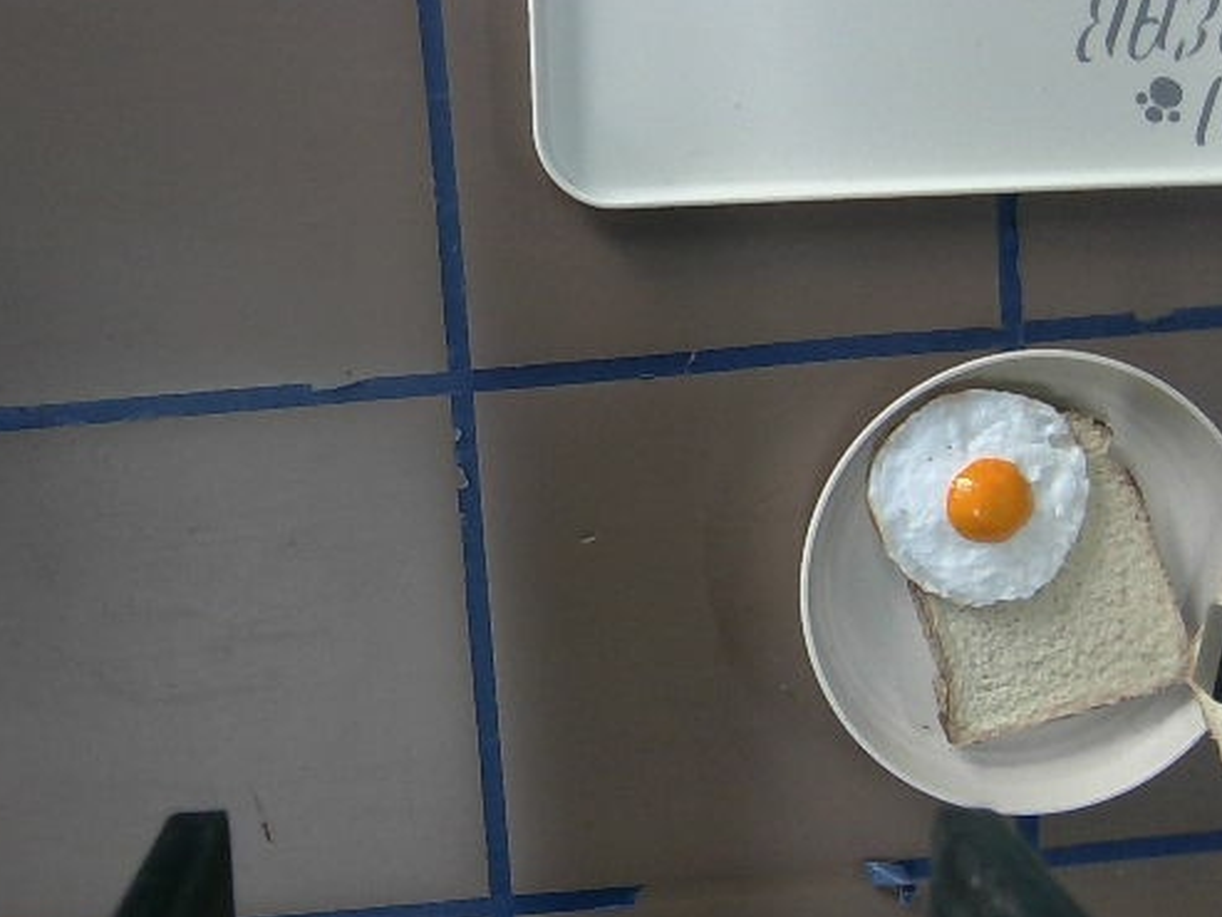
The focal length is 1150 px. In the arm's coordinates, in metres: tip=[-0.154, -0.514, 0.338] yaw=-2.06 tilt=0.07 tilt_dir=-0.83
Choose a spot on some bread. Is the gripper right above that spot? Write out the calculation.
Bread: at (1096, 640)
Spot straight below the gripper: (500, 521)
Offset right in the picture ≈ 0.252 m
Offset up in the picture ≈ -0.055 m
Picture right, in the arm's axes = (cos(yaw), sin(yaw)) = (cos(-2.06), sin(-2.06)) = (-0.470, -0.883)
Picture up, in the arm's axes = (-sin(yaw), cos(yaw)) = (0.883, -0.470)
Move = offset right · picture right + offset up · picture up = 0.252 · (-0.470, -0.883) + (-0.055) · (0.883, -0.470) = (-0.167, -0.197) m
Goal = tip + move = (-0.154, -0.514) + (-0.167, -0.197) = (-0.321, -0.711) m
Distance to move = √((-0.167)² + (-0.197)²) = 0.258 m
Lined up (within 0.02 m)? 0.258 ≥ 0.02, so no
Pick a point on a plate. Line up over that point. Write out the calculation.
Plate: at (1067, 764)
Spot straight below the gripper: (500, 521)
Offset right in the picture ≈ 0.244 m
Offset up in the picture ≈ -0.111 m
Picture right, in the arm's axes = (cos(yaw), sin(yaw)) = (cos(-2.06), sin(-2.06)) = (-0.470, -0.883)
Picture up, in the arm's axes = (-sin(yaw), cos(yaw)) = (0.883, -0.470)
Move = offset right · picture right + offset up · picture up = 0.244 · (-0.470, -0.883) + (-0.111) · (0.883, -0.470) = (-0.213, -0.163) m
Goal = tip + move = (-0.154, -0.514) + (-0.213, -0.163) = (-0.367, -0.677) m
Distance to move = √((-0.213)² + (-0.163)²) = 0.268 m
Lined up already (within 0.02 m)? 0.268 ≥ 0.02, so no
